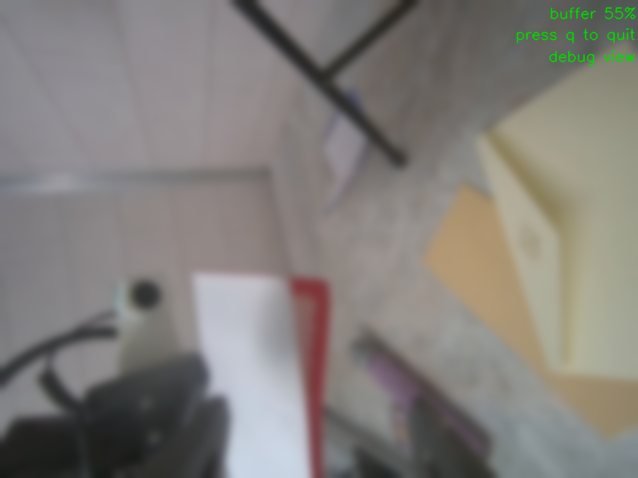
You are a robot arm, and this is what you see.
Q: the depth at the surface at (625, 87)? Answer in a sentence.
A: The estimated depth of the surface at (625, 87) from the camera is 19.7 centimetres.
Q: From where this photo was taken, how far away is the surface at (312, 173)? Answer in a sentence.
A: From the lens, the surface at (312, 173) is about 62.3 centimetres away.
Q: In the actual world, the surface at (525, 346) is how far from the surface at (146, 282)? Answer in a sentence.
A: The surface at (525, 346) and the surface at (146, 282) are 36.3 centimetres apart.
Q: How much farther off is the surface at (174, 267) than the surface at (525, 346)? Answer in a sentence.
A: The surface at (174, 267) is farther from the camera than the surface at (525, 346) by 47.7 centimetres.
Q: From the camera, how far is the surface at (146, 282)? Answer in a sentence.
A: The distance between the lens and the surface at (146, 282) is 22.2 centimetres.
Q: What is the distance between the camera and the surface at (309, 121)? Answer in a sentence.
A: Relative to the camera, the surface at (309, 121) sits at a depth of 60.4 centimetres.
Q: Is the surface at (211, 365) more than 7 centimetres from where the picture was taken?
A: yes
